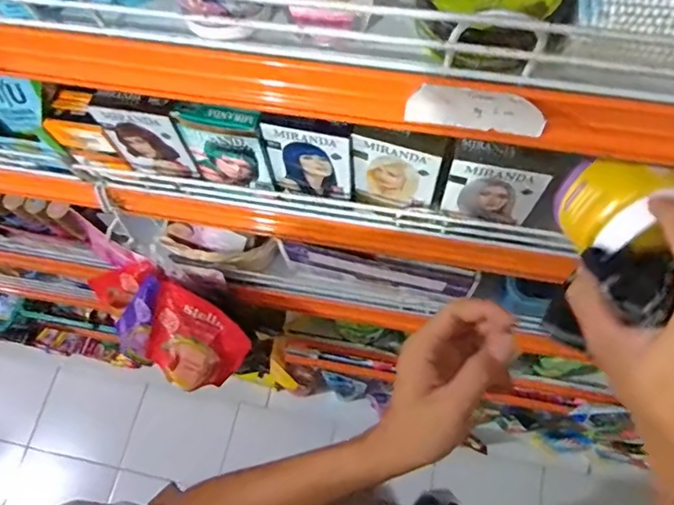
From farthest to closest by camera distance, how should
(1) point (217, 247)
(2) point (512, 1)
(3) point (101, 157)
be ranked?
(1) point (217, 247) → (3) point (101, 157) → (2) point (512, 1)

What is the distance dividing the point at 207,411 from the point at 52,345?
19.01 inches

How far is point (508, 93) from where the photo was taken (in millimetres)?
269

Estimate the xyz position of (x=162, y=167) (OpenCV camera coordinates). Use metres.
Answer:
(-0.154, -0.075, 0.448)

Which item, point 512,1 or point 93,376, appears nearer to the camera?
point 512,1

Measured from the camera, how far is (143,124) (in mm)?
387

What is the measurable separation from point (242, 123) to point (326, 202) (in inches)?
3.99

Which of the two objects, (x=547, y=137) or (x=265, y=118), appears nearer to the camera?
(x=547, y=137)

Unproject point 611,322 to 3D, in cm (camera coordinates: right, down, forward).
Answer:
(16.6, 4.3, 30.7)

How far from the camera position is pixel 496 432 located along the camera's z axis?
1307mm

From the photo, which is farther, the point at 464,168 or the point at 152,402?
the point at 152,402

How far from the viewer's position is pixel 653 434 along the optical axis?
1.002ft

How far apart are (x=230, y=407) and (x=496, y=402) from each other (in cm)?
73.5

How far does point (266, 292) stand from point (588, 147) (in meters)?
0.44

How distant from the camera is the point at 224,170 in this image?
16.88 inches

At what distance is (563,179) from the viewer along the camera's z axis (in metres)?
0.34

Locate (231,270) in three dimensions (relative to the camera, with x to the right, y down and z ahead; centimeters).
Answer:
(-12.8, 2.2, 61.7)

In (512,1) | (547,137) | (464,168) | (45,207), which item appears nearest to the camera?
(512,1)

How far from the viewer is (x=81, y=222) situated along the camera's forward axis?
700 mm

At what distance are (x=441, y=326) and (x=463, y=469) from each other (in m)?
1.30

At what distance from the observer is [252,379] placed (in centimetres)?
146.5

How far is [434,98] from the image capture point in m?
0.28

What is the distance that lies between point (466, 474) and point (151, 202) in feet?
4.36
